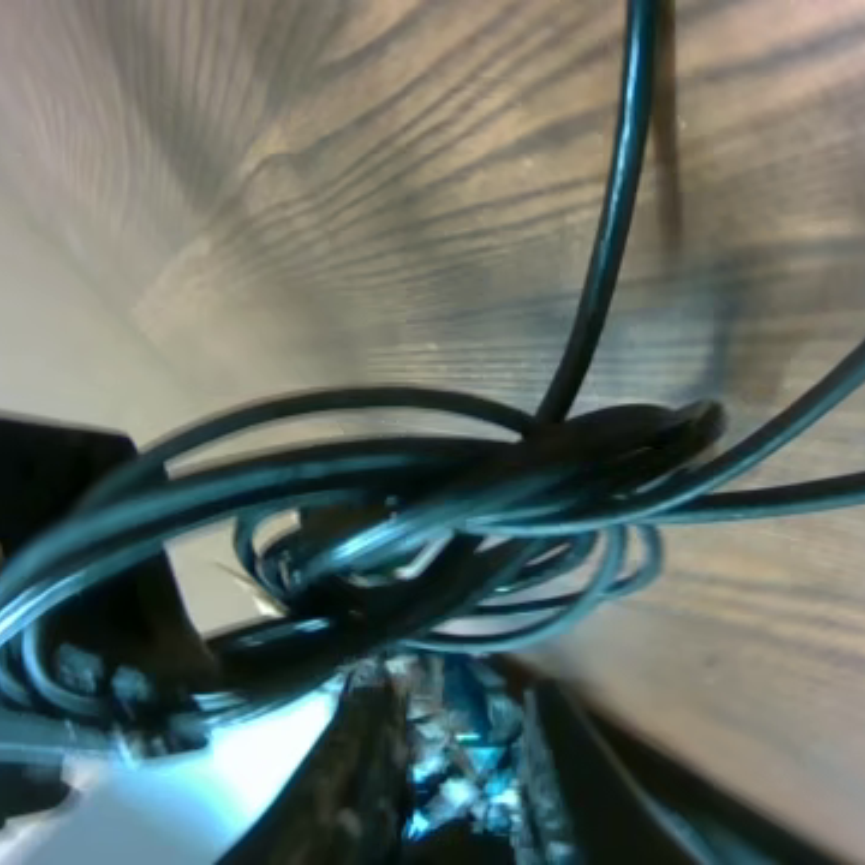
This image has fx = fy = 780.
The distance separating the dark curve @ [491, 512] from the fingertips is 3.5 cm.
